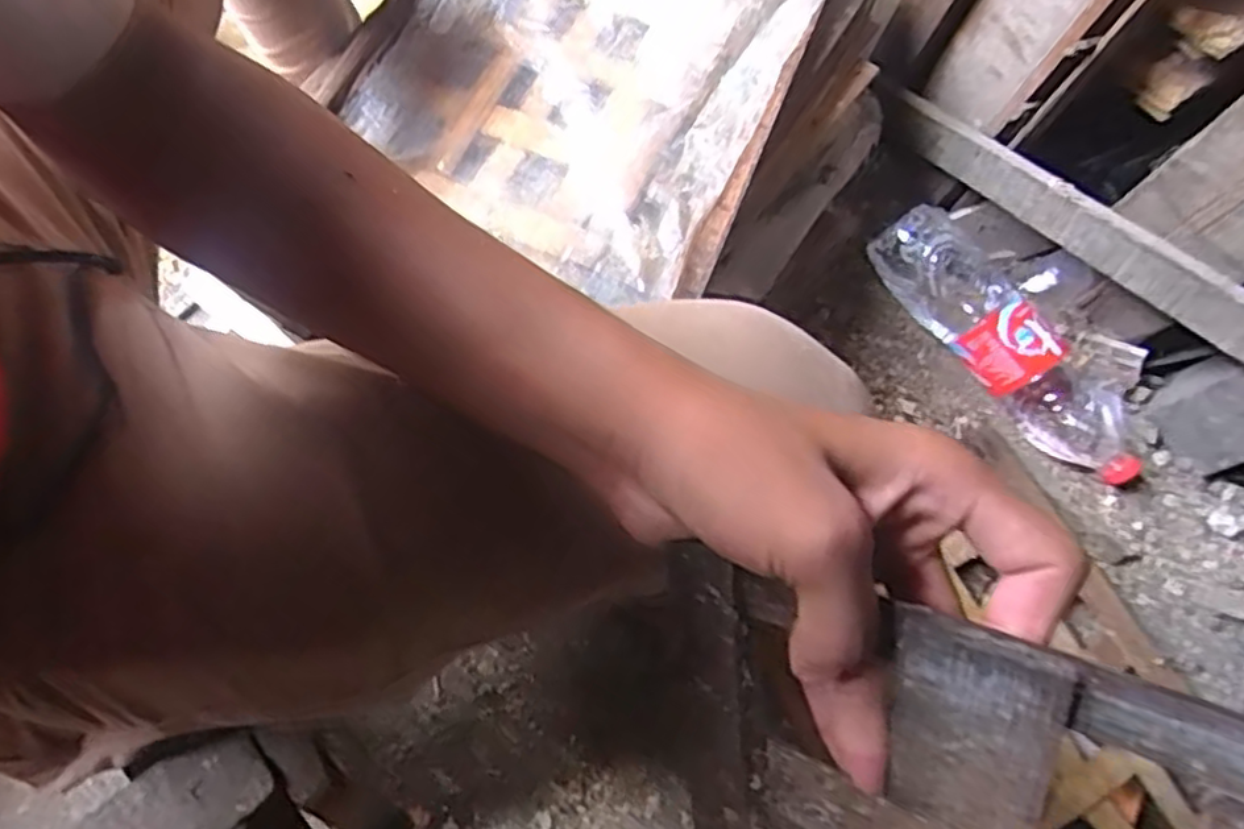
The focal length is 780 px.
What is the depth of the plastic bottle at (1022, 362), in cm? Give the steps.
Opposite edges: (866, 248), (1133, 437)
True span ≈ 32.4 cm
Span in the image = √((1133 - 866)² + (437 - 248)²) = 327 px
Distance = focal length · true span / span in the image = 780 · 32.4 / 327 = 77.3 cm
